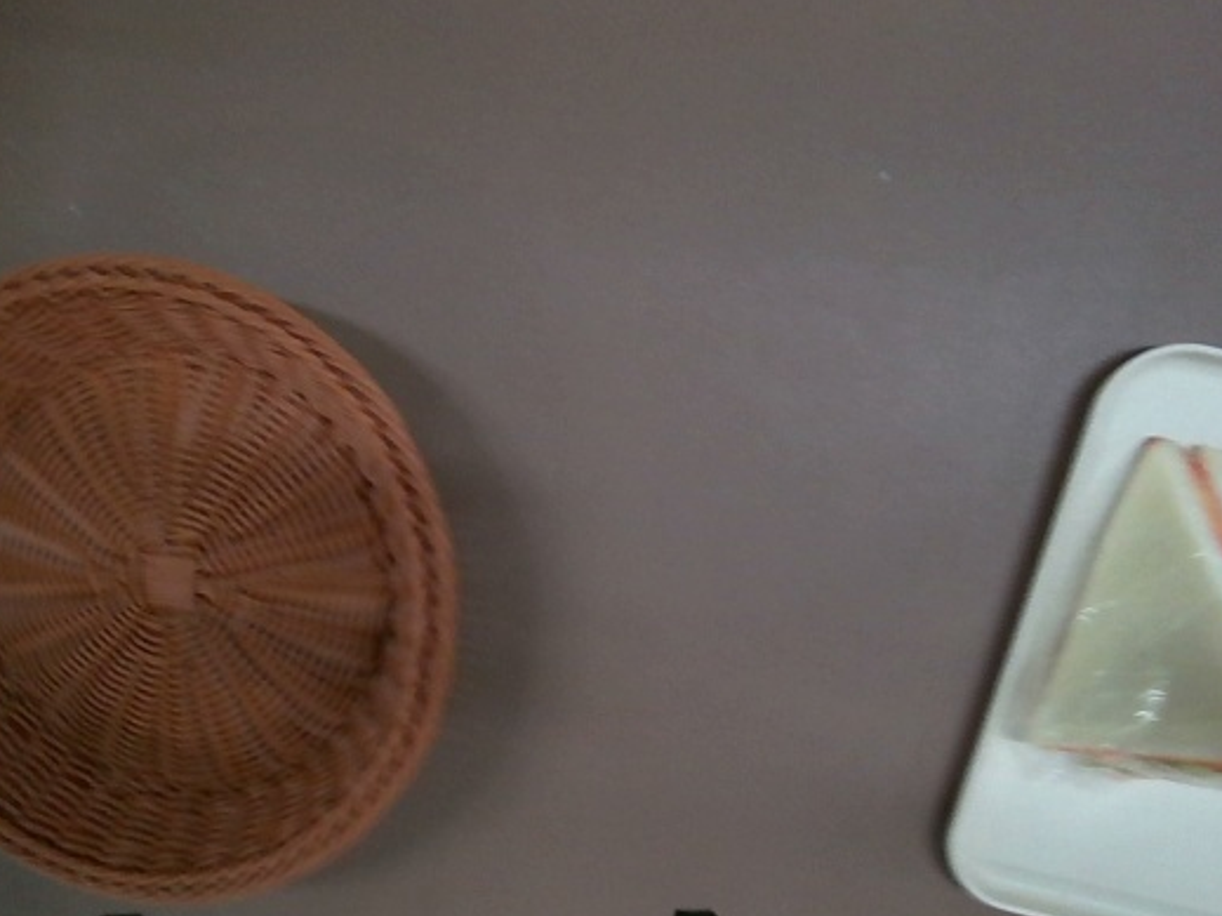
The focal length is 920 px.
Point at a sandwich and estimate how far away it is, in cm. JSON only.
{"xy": [1166, 629], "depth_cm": 39.8}
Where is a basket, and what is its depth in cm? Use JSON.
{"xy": [142, 571], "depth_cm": 43.8}
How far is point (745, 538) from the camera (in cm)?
42.2
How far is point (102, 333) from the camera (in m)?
0.411
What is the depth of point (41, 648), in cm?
45.5
